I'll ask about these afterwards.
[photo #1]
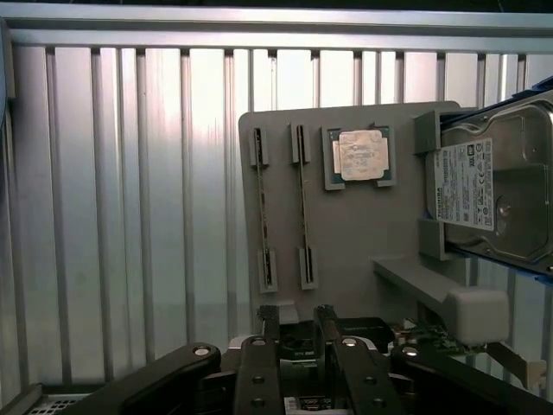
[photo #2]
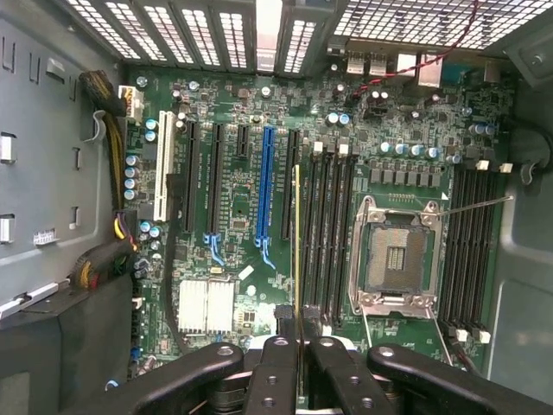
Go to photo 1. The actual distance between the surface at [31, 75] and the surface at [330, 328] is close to 0.34 m.
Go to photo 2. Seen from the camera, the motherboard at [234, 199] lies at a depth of 0.28 m.
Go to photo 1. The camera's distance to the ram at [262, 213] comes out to 0.31 m.
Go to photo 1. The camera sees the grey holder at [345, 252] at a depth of 0.32 m.
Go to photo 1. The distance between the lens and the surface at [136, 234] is 0.32 m.
